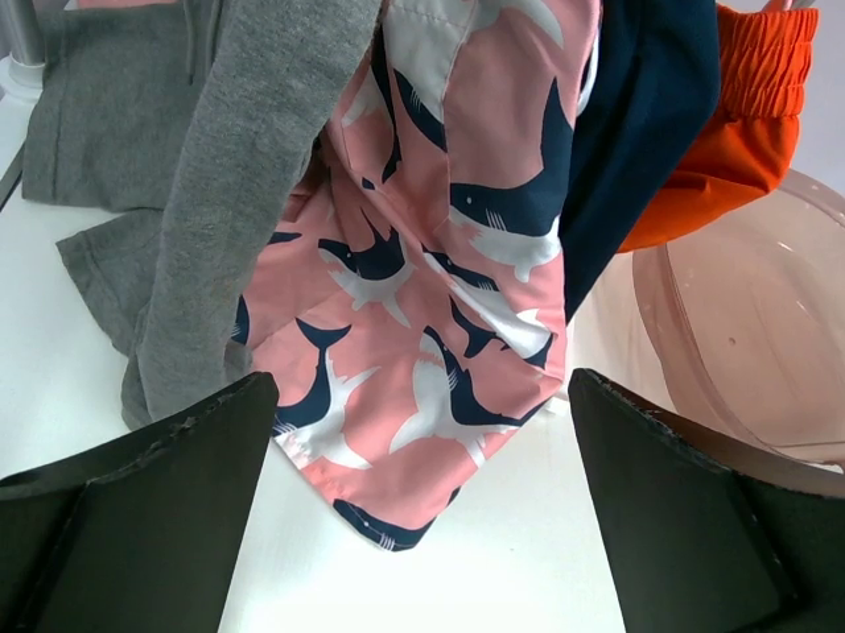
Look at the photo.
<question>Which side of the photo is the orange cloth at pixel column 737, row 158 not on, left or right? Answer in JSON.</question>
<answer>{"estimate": "left"}</answer>
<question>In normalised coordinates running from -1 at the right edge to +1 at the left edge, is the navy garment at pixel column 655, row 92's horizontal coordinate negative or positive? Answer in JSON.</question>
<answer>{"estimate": "negative"}</answer>
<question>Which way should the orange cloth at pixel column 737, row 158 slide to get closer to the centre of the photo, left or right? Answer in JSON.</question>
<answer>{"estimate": "left"}</answer>
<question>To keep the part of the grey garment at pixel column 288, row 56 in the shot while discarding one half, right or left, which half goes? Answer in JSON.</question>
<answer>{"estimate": "right"}</answer>
